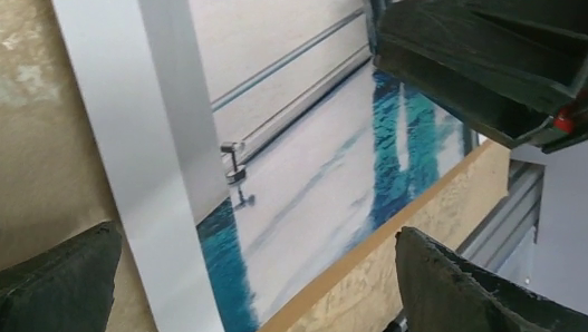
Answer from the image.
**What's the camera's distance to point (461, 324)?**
9.7 centimetres.

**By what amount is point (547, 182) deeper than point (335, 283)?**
24.1 centimetres.

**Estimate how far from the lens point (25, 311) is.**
9.0 centimetres.

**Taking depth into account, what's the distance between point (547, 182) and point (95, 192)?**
48.9 centimetres.

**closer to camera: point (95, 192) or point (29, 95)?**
Point (29, 95).

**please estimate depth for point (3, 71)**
12.9 centimetres.

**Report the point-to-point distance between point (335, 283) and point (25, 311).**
19.9 centimetres.

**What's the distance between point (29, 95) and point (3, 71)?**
0.9 centimetres.

